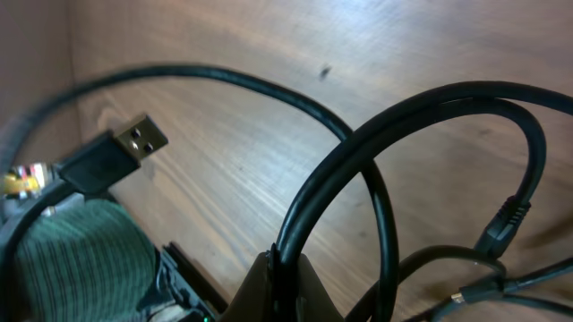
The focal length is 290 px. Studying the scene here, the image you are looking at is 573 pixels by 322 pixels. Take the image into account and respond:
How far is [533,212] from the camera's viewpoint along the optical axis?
0.542 feet

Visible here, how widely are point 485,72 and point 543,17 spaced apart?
32 millimetres

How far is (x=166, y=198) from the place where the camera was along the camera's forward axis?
464 millimetres

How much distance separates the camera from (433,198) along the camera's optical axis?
19.9 cm

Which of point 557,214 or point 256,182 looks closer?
point 557,214

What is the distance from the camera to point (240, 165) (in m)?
0.32

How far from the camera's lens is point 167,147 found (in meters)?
0.42

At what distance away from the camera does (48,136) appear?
0.65m

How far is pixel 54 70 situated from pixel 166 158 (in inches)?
14.94

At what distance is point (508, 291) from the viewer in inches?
7.01

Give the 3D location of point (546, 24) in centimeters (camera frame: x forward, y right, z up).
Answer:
(14.4, 13.1, 6.8)

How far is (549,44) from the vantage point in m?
0.14

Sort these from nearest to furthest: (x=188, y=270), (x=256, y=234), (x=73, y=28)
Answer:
1. (x=256, y=234)
2. (x=188, y=270)
3. (x=73, y=28)

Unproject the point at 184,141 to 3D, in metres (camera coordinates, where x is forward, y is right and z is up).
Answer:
(0.387, -0.131, 0.025)

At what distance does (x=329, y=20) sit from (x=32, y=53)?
2.037 ft

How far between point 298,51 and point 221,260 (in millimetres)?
297

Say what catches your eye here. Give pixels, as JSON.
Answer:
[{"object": "black USB plug", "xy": [125, 149]}]
